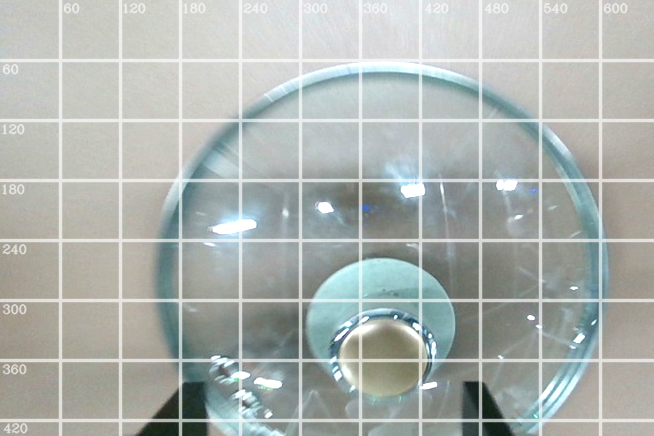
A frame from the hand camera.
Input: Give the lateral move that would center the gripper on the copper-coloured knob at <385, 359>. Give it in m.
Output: Right by 0.019 m
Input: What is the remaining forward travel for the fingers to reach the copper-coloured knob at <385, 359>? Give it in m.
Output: Roughly 0.016 m
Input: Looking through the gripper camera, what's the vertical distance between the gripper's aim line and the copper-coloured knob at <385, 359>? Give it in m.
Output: Up by 0.007 m
